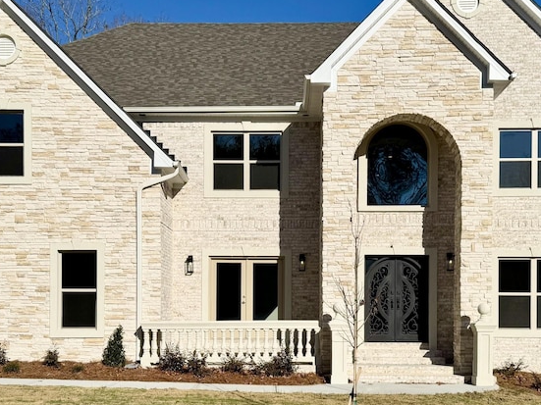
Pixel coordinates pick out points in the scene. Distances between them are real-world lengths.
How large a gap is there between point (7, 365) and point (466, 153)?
35.3 ft

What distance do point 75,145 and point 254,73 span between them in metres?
5.71

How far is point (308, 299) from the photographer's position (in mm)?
16890

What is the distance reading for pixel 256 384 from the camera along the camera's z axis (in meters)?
13.8

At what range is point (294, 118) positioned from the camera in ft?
55.8

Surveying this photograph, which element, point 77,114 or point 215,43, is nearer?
point 77,114

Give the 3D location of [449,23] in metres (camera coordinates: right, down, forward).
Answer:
(3.78, -3.80, 14.09)

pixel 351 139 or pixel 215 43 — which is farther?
pixel 215 43

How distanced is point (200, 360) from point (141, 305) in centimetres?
178

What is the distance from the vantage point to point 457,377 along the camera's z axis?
14.5 metres

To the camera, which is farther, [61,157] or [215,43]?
[215,43]

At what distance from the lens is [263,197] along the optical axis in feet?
56.2

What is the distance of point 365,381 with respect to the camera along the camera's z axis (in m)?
14.3

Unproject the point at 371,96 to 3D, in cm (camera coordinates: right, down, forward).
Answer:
(218, -229, 1444)

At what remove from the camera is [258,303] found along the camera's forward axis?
56.7ft

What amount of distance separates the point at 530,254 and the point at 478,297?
2334 mm

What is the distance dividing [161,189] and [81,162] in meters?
1.91

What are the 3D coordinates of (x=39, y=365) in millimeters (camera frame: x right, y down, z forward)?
(-5015, 3532, 14810)

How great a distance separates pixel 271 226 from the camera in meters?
17.1

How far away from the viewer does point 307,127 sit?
55.9ft

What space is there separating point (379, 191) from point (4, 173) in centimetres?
866
